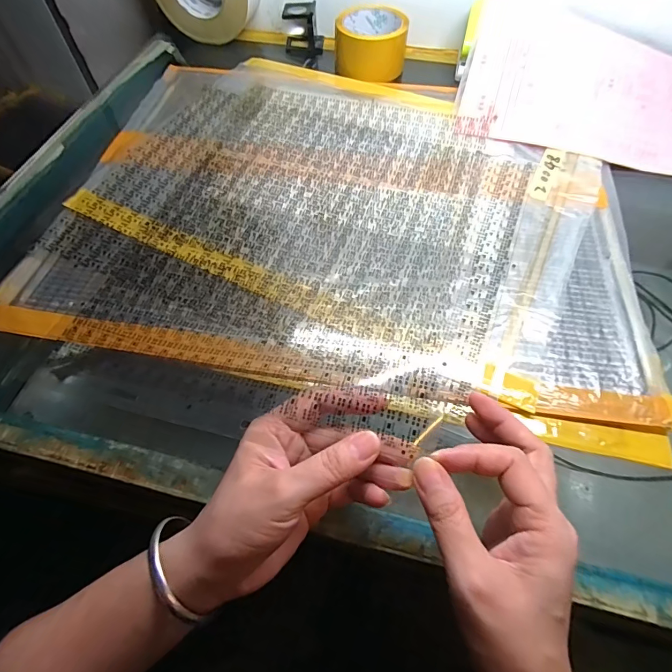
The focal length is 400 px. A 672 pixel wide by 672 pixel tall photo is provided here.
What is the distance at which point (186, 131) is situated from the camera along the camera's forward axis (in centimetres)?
46.5

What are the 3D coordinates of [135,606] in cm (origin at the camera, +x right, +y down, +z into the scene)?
(-10.7, 14.3, 22.4)

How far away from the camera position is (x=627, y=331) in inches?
12.95

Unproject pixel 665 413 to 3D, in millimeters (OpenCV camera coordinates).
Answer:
(233, 54, 292)

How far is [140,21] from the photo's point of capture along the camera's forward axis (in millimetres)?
722

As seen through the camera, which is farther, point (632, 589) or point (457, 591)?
point (632, 589)

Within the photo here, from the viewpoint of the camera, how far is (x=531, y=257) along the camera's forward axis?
1.200 feet

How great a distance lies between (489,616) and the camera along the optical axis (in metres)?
0.19

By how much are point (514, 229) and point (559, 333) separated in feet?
0.38

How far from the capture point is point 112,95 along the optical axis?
52.5cm

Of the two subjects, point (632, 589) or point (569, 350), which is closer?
point (632, 589)

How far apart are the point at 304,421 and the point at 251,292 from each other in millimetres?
144

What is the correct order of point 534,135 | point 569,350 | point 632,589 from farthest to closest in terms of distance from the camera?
point 534,135 > point 569,350 > point 632,589

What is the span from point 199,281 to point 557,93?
0.46m

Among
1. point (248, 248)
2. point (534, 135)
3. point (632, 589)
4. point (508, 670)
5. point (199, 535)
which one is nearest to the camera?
point (508, 670)

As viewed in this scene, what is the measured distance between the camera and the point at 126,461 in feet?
0.96

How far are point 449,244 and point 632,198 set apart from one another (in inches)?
20.65

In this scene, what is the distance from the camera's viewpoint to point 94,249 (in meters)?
0.38

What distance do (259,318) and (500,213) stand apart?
0.26 m

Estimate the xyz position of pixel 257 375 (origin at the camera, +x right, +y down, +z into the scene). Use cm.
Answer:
(-5.2, 2.5, 27.1)

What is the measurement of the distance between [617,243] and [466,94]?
0.818 ft

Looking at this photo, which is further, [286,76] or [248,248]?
[286,76]

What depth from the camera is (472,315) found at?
33.5 cm
